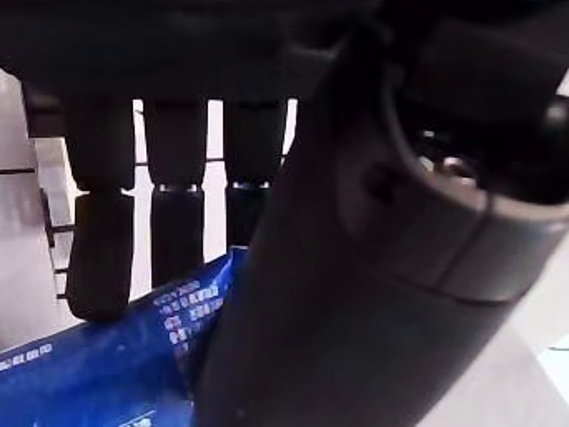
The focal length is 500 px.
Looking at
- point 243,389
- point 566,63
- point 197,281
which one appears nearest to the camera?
point 566,63

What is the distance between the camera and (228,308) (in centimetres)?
8.3

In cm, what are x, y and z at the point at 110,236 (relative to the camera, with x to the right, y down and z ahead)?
(-4.3, 0.6, 12.2)

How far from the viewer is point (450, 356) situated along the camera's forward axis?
2.55 inches

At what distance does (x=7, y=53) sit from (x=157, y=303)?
6.8 centimetres

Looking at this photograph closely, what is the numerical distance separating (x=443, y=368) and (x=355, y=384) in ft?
0.038

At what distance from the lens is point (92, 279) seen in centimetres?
11.5

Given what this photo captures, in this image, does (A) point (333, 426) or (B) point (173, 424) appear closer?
(A) point (333, 426)

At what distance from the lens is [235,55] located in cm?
6.4

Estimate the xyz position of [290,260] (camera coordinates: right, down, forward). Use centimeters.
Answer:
(0.1, 0.6, 6.5)

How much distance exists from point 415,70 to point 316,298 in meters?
0.028

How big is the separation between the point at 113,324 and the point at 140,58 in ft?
0.225

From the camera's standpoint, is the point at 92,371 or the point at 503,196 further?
the point at 92,371

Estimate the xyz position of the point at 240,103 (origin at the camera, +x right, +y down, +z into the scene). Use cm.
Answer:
(-1.1, -2.8, 13.0)

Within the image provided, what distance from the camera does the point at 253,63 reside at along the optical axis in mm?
68

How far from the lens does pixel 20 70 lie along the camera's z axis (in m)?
0.064

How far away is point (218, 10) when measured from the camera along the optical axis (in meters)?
0.051

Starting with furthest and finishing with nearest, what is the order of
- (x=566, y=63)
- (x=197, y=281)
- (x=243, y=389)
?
(x=197, y=281)
(x=243, y=389)
(x=566, y=63)

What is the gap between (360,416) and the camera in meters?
0.072

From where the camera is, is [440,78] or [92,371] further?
[92,371]

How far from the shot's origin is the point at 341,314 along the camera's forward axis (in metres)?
0.062

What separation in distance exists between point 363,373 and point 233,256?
0.063 meters

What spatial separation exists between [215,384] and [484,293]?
0.161 feet
